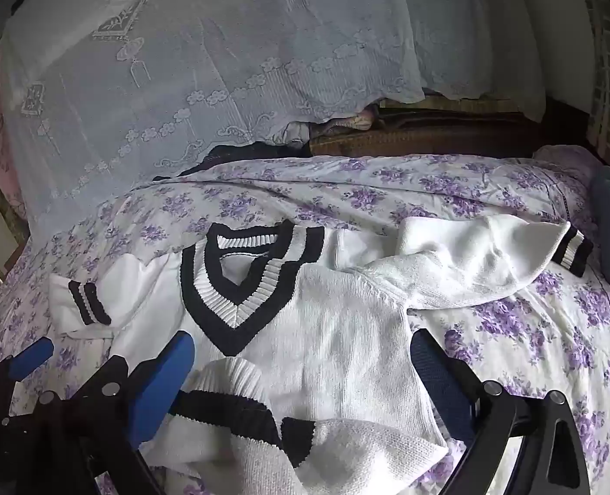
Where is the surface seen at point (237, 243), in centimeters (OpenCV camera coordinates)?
(-10.1, -0.6, 39.2)

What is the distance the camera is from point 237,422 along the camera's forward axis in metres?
0.134

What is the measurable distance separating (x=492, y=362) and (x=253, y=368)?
0.666 feet

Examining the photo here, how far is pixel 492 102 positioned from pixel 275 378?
770 millimetres

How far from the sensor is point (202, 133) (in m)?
0.648

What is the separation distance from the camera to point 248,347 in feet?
0.798

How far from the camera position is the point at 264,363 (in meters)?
0.225

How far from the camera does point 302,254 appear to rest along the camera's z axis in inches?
13.25

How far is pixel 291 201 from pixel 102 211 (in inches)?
24.56

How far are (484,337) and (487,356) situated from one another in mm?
20

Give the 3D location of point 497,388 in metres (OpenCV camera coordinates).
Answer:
(0.061, 0.044, 0.060)

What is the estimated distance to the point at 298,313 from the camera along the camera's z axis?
262 millimetres

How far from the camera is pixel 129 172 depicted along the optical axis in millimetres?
692

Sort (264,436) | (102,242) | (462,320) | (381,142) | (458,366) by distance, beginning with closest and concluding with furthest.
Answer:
(458,366)
(264,436)
(462,320)
(102,242)
(381,142)

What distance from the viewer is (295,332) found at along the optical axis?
0.813 feet

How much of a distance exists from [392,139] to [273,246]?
42.9cm

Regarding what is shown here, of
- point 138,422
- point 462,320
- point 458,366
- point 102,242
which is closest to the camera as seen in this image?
point 138,422

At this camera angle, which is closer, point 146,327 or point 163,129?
point 146,327

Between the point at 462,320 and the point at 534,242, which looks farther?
the point at 534,242

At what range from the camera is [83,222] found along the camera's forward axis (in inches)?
25.80

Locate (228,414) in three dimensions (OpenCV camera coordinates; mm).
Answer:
(-49, 105, 140)

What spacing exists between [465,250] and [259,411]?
0.924ft

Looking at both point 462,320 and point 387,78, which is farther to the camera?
point 387,78
